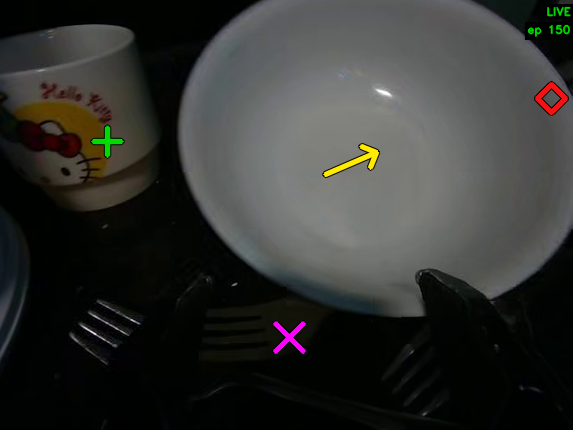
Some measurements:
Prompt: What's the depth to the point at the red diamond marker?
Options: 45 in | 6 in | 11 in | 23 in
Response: 6 in

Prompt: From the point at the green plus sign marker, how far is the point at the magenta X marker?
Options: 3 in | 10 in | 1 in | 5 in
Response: 5 in

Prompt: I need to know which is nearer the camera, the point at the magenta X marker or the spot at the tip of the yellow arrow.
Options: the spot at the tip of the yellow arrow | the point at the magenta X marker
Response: the point at the magenta X marker

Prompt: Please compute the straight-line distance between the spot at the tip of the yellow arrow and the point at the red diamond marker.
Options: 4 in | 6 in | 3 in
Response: 3 in

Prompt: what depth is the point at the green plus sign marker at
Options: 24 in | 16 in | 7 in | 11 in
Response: 7 in

